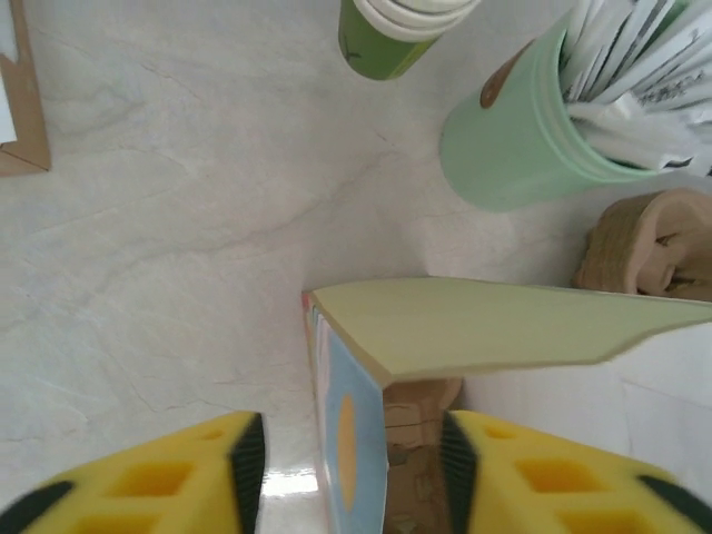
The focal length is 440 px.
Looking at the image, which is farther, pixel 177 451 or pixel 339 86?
pixel 339 86

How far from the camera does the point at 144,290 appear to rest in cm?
33.4

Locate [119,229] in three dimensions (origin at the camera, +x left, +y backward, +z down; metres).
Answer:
(0.175, -0.330, -0.030)

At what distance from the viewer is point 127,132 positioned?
331 millimetres

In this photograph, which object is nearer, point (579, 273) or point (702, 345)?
point (702, 345)

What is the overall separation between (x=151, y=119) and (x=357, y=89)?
165 mm

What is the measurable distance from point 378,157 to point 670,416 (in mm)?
275

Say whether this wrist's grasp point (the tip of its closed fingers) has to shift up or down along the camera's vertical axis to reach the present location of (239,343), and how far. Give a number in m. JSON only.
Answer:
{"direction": "down", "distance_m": 0.024}

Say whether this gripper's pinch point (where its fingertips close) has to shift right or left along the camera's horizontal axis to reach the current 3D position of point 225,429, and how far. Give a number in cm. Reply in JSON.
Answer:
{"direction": "left", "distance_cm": 2.4}

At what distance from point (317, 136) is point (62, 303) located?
0.23 metres

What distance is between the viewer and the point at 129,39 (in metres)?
0.33

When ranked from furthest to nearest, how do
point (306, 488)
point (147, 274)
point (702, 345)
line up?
point (306, 488)
point (147, 274)
point (702, 345)

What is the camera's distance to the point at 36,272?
1.052ft

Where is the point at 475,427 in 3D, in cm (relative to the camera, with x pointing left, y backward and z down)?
(-2.3, -7.9, 2.9)

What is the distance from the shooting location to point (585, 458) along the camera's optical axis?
68 millimetres

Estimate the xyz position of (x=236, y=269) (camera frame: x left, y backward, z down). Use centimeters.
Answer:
(9.0, -34.6, 0.1)

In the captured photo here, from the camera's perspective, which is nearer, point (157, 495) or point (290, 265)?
point (157, 495)

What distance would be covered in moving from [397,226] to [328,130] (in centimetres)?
9.7

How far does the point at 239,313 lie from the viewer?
347 millimetres

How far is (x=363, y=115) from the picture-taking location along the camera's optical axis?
0.36 meters

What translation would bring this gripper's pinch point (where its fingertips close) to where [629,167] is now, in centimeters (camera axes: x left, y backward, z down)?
(-15.1, -14.2, -9.0)

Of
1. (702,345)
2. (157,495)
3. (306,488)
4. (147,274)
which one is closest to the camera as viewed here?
(157,495)

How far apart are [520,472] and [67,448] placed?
1.207 feet

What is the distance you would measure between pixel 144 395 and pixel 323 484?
0.527 feet

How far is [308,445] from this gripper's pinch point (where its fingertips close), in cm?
28.9

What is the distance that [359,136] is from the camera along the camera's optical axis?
0.36m

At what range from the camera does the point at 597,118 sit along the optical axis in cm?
20.6
